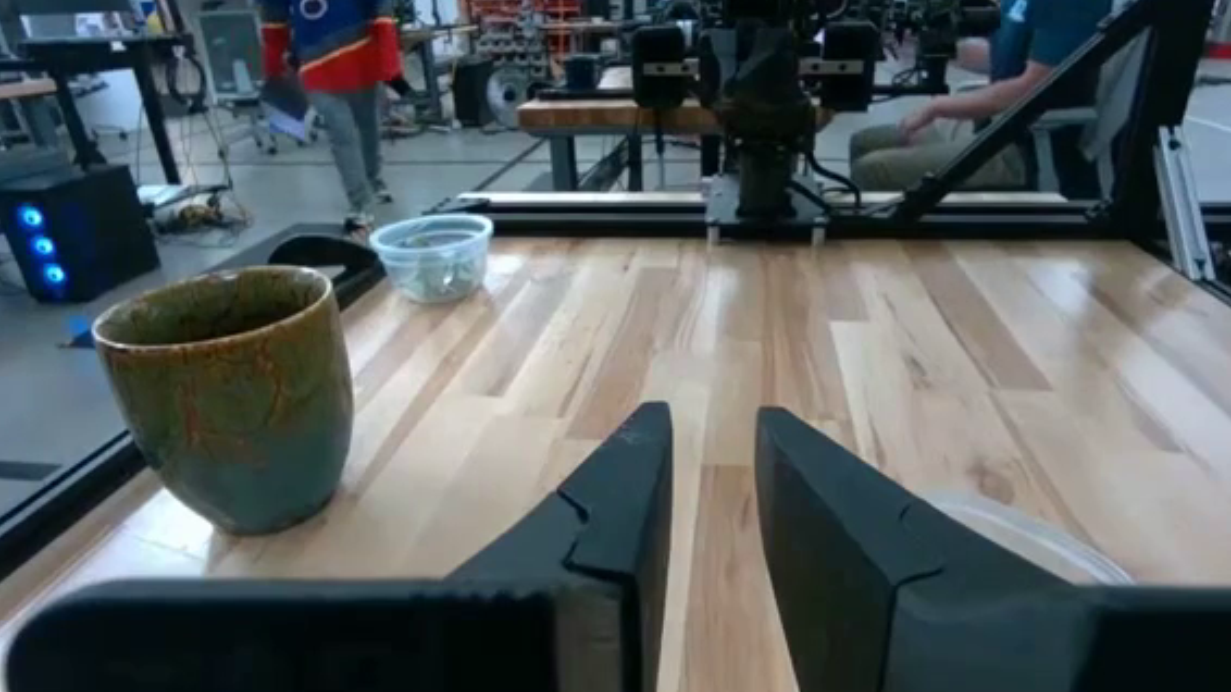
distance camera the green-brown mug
around 28.9 cm
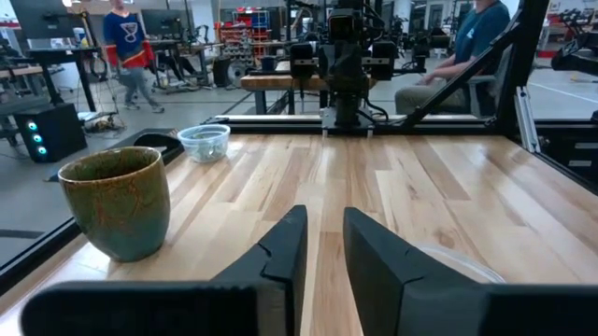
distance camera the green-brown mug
around 28.8 cm
